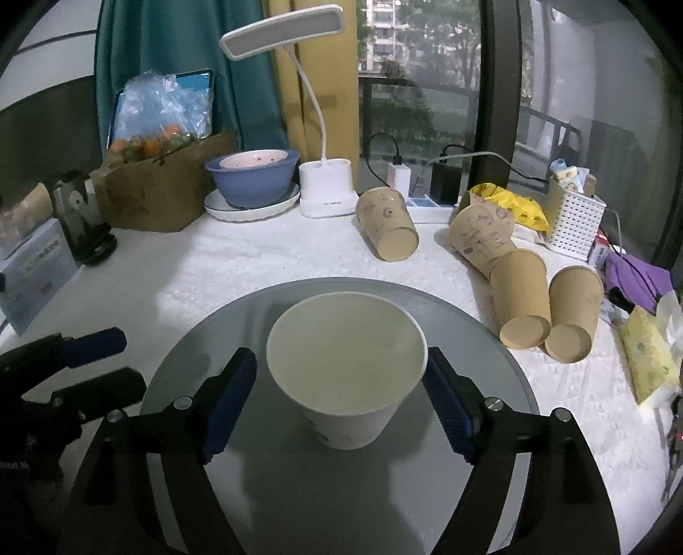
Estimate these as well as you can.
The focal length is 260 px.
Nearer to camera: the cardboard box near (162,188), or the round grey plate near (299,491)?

round grey plate

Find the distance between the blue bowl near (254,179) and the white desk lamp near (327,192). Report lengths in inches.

5

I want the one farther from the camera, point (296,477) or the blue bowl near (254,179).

blue bowl near (254,179)

